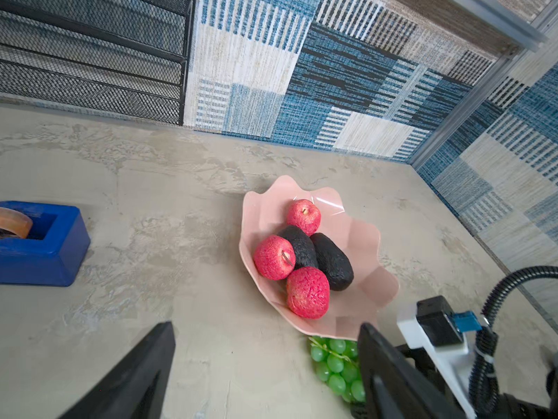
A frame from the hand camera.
The Euclidean distance from the gripper fingertips to the tape dispenser at (14, 254) is 26 cm.
